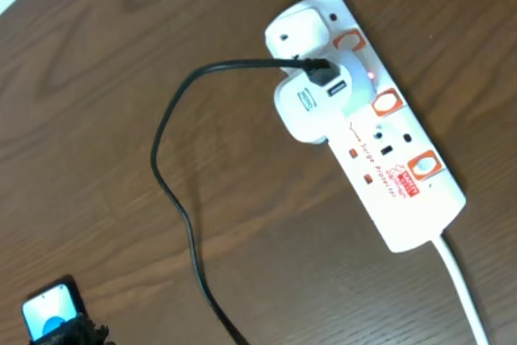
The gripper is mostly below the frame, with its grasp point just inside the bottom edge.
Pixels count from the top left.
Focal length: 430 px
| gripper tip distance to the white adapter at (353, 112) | 22.2 cm |
